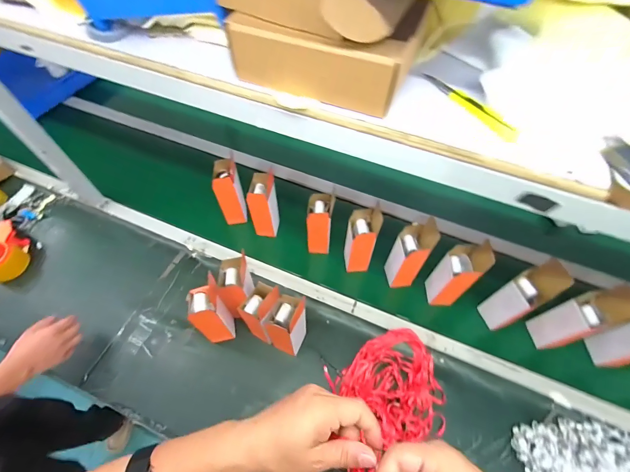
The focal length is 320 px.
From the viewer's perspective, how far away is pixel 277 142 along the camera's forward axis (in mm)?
1588

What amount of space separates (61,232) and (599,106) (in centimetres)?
124.5

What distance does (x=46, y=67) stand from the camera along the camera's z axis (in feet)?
4.111

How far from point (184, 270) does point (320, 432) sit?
690 mm

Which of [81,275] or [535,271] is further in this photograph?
[81,275]

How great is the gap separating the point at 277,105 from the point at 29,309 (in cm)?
88.7

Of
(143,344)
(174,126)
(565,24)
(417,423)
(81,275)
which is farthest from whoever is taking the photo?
(174,126)

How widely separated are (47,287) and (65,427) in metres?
0.546

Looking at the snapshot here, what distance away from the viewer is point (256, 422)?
32.0cm

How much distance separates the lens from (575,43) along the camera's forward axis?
1.300ft

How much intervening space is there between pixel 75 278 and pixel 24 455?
23.21 inches

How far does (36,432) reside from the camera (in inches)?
39.00

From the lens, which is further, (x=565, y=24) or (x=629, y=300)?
(x=629, y=300)

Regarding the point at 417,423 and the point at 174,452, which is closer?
the point at 174,452

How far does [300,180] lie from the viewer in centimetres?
103.2

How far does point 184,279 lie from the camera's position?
34.18 inches

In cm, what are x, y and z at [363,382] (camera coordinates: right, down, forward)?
(11.0, 33.0, 71.7)

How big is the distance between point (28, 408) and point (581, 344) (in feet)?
5.189

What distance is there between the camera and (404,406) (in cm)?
68.1

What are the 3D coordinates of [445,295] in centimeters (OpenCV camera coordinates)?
(31.0, 14.3, 75.8)

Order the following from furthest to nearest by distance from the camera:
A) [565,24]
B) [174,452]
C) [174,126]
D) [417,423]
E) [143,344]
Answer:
[174,126] → [143,344] → [417,423] → [565,24] → [174,452]

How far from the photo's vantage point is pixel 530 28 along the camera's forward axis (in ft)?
1.322

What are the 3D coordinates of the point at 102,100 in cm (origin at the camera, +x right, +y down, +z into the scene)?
(-91.1, -58.2, 136.4)
